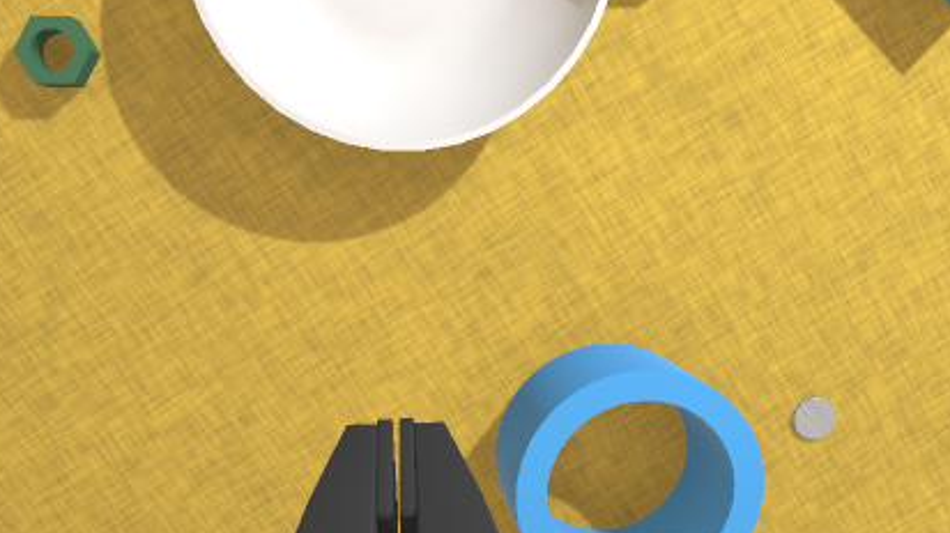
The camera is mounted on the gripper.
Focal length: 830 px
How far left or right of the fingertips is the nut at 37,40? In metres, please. Should be 0.141 m left.
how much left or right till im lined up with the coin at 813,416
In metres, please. 0.188 m right, approximately.
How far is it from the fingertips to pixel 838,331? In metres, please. My estimate: 0.330 m.
